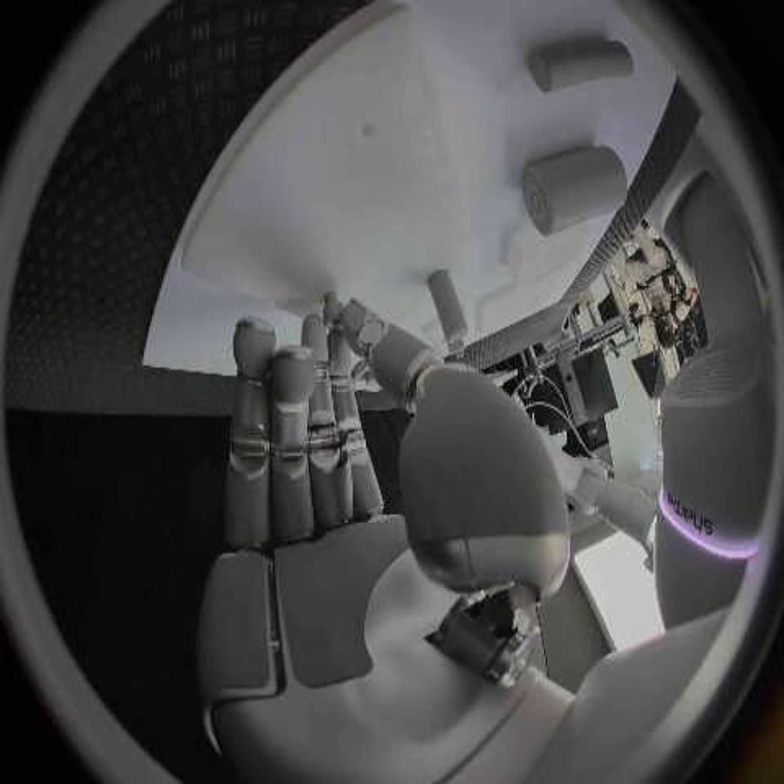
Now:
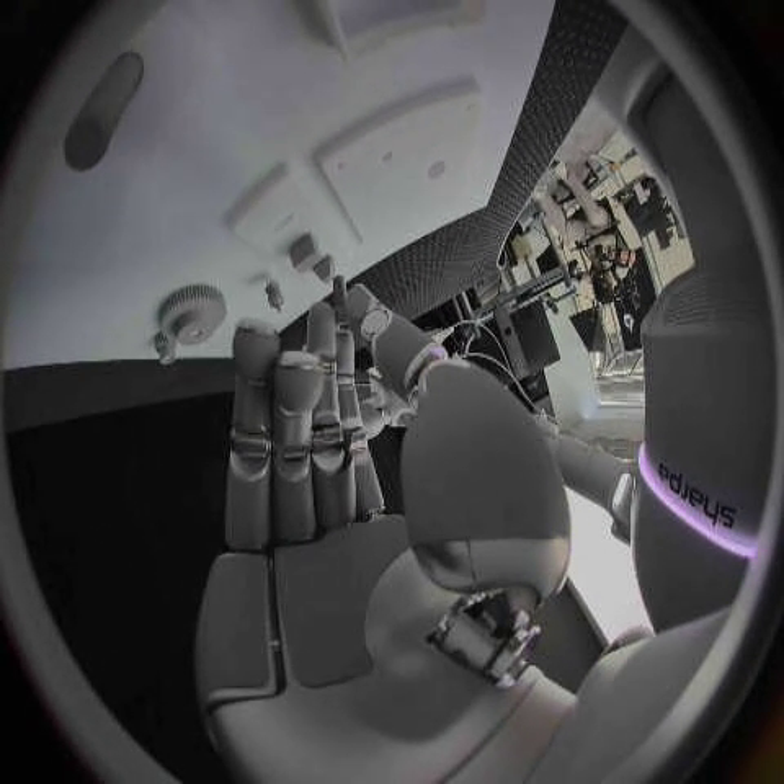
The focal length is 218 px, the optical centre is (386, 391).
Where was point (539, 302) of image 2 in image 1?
[601, 349]
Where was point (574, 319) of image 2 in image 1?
[635, 363]
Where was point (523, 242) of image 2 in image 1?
[587, 292]
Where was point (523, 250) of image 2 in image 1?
[586, 298]
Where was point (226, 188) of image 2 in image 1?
[435, 311]
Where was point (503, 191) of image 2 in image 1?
[571, 290]
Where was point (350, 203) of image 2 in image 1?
[484, 315]
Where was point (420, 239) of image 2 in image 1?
[512, 323]
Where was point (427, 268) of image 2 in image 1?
[510, 336]
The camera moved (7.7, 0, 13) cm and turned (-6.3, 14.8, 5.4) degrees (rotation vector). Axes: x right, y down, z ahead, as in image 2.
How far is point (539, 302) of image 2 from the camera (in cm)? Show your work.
Same point in image 1: (601, 349)
Lens distortion: too large to triangulate
Depth ≈ 103.6 cm
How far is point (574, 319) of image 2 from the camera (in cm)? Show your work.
Same point in image 1: (635, 363)
Lens distortion: too large to triangulate
Depth ≈ 246.0 cm
